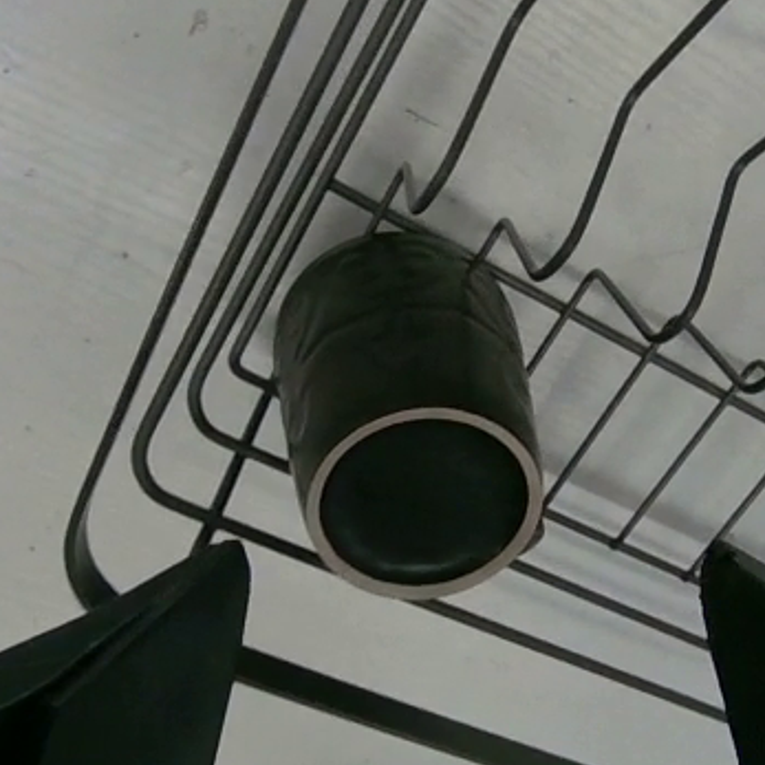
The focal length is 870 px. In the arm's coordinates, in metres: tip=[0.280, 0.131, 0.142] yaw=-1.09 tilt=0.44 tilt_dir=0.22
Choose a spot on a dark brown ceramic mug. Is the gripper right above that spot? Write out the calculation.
Dark brown ceramic mug: at (400, 367)
Where the gripper would land: (449, 444)
Offset right in the image ≈ -0.008 m
Offset up in the image ≈ 0.012 m
Image right, in the arm's axes = (cos(yaw), sin(yaw)) = (cos(-1.09), sin(-1.09)) = (0.462, -0.887)
Image up, in the arm's axes = (-sin(yaw), cos(yaw)) = (0.887, 0.462)
Move = offset right × image right + offset up × image up = -0.008 × (0.462, -0.887) + 0.012 × (0.887, 0.462) = (0.007, 0.013) m
New position = tip + move = (0.280, 0.131) + (0.007, 0.013) = (0.287, 0.144) m
Distance to move = √(0.007² + 0.013²) = 0.015 m
Lined up (within 0.02 m)? 0.015 < 0.02, so yes
